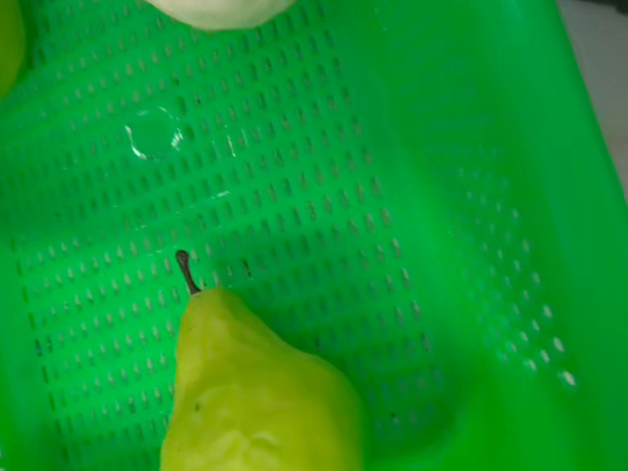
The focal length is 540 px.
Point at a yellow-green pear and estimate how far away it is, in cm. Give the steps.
Pixel: (265, 431)
Opposite edges: (174, 407), (361, 422)
Apparent span = √((361 − 174)² + (422 − 407)²) = 188 px
True span ≈ 5.8 cm
Depth = focal length × true span / apparent span = 540 × 5.8 / 188 = 16.7 cm
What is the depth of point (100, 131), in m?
0.236
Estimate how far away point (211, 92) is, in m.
0.224
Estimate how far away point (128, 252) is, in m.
0.232
